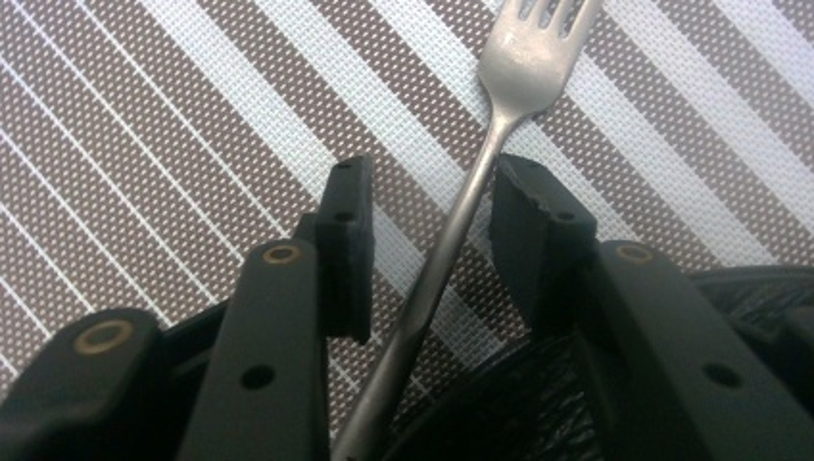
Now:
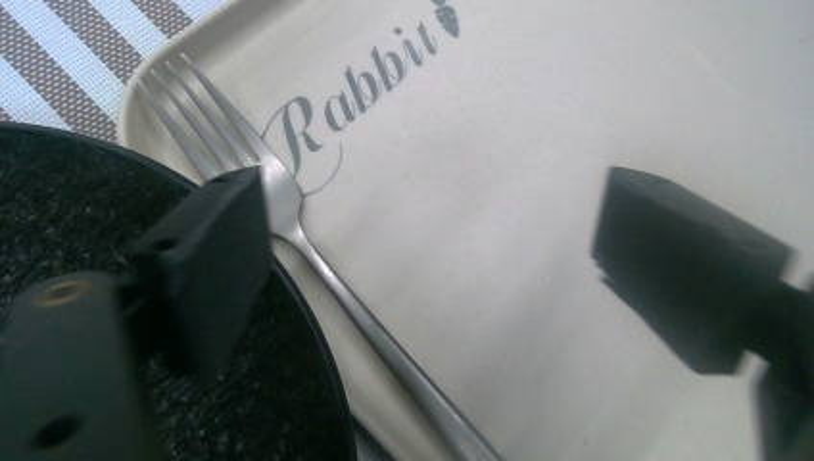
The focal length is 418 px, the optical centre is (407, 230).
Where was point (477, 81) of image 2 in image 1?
out of view
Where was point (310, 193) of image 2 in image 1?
out of view
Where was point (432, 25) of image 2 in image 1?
out of view
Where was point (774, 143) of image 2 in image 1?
out of view
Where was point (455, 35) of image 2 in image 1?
out of view
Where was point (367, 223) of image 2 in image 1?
out of view
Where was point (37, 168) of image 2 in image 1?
out of view
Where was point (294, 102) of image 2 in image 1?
out of view
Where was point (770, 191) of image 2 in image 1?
out of view
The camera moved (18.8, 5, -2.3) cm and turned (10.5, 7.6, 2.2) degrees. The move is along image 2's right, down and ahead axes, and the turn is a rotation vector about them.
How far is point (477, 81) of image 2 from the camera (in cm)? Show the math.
Same point in image 1: out of view, so can't triangulate
Depth ≈ 16.2 cm
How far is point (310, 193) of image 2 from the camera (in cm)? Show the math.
Same point in image 1: out of view, so can't triangulate
Depth ≈ 14.6 cm
